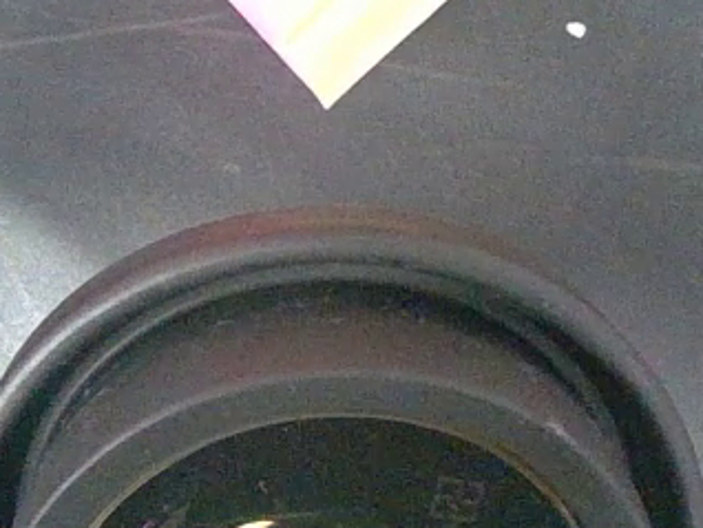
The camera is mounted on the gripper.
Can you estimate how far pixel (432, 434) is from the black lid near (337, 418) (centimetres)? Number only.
0.9
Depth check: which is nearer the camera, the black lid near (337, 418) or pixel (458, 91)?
black lid near (337, 418)
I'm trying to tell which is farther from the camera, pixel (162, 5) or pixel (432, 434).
pixel (162, 5)
